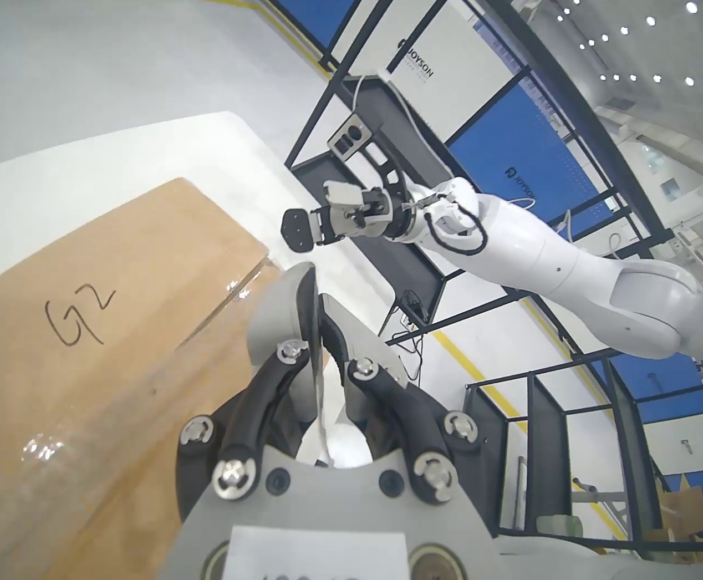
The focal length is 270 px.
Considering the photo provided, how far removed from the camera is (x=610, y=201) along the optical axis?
89.41 inches

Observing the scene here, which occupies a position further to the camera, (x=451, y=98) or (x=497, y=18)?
(x=451, y=98)

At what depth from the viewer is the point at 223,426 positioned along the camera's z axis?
0.07 meters

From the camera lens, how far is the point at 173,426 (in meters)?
0.17

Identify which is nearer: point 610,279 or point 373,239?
point 610,279

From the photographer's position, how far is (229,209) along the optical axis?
0.47 meters

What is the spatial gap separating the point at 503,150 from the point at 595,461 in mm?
3012

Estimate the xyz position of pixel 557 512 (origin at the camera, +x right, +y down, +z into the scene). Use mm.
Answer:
(854, 916, 1028)

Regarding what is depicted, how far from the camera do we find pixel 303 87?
7.121 feet

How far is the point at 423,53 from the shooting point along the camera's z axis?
2.24 m

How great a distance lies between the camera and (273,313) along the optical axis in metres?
0.10

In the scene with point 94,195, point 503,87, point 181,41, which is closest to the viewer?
point 94,195

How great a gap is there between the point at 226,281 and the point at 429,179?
0.70m

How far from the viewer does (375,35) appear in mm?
2290

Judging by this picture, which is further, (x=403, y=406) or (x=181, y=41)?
(x=181, y=41)

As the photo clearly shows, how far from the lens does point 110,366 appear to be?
0.16m

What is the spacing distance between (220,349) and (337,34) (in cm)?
325.6

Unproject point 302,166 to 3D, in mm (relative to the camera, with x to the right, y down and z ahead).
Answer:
(-179, -451, 963)

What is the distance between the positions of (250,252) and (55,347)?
165 mm

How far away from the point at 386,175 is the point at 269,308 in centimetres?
29.7

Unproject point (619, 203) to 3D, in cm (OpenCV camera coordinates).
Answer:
(227.3, -73.1, 221.6)

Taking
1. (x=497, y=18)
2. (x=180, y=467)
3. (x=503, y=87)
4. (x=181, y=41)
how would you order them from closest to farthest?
(x=180, y=467) < (x=497, y=18) < (x=181, y=41) < (x=503, y=87)

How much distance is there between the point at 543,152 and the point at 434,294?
2.10m
